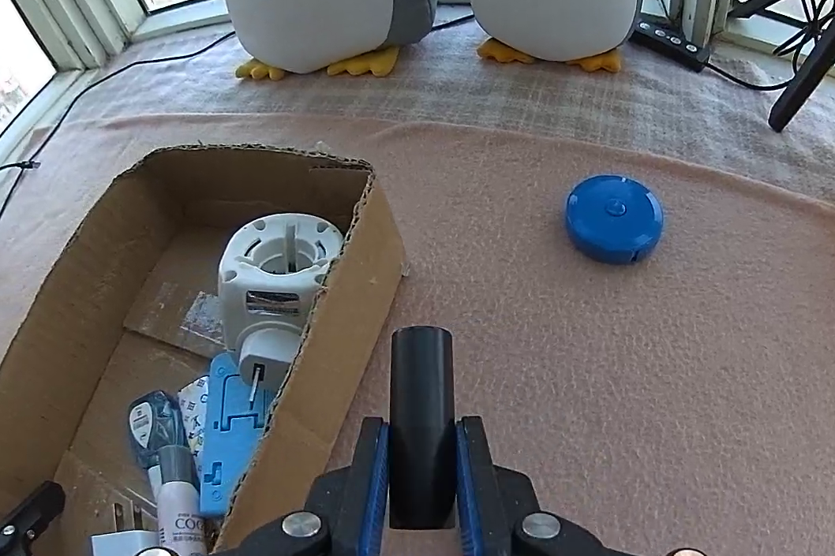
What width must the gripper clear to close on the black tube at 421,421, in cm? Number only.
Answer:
1.7
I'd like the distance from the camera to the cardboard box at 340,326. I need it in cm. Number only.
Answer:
17.6
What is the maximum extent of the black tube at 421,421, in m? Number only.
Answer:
0.052
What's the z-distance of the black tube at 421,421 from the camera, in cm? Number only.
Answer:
11.8
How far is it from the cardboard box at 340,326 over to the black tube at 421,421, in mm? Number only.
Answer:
68
